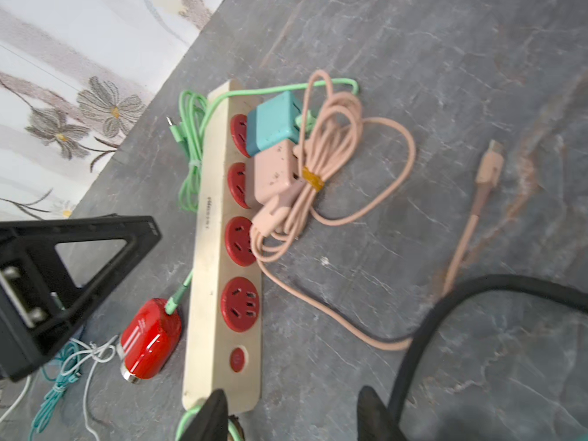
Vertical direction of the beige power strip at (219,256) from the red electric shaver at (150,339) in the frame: up
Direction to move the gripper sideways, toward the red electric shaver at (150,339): left.
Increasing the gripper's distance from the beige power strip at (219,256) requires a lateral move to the right.
